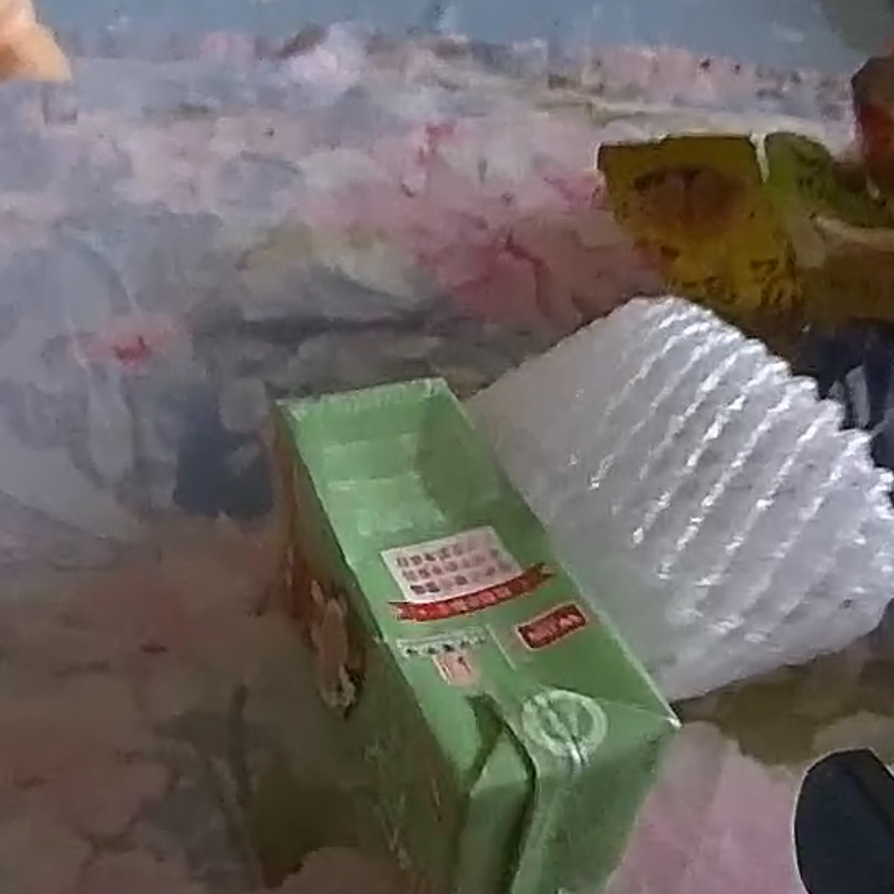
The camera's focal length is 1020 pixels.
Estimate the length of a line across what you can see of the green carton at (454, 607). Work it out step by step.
Physical span ~ 9.1 cm
Endpoints: (356, 390), (583, 893)
Span in the image = sqrt((583 - 356)**2 + (893 - 390)**2) = 552 px
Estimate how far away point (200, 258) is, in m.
0.306
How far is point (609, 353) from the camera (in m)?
0.178
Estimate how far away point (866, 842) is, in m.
0.091
